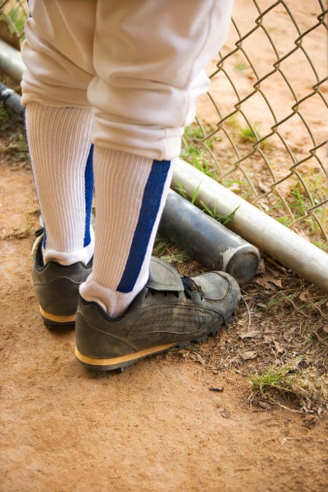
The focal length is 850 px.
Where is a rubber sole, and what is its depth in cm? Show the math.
Position in the image: (130, 357)
Edges: (83, 365), (221, 326)
Size in pixels = √((221 - 83)² + (365 - 326)²) = 143 px
Actual size ≈ 21.2 cm
Depth = focal length × actual size / size in pixels = 850 × 21.2 / 143 = 126.0 cm
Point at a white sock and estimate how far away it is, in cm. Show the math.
Position in the image: (124, 226)
Edges: (112, 316), (135, 155)
Size in pixels = √((135 - 112)² + (316 - 155)²) = 163 px
Actual size ≈ 21.6 cm
Depth = focal length × actual size / size in pixels = 850 × 21.6 / 163 = 112.6 cm
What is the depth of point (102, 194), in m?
1.111
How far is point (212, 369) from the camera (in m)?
1.296
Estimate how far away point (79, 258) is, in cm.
129.5
